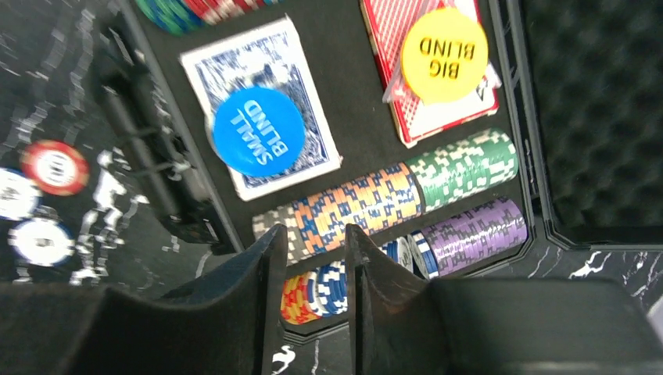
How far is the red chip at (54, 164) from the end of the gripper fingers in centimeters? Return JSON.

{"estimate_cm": 21.8}

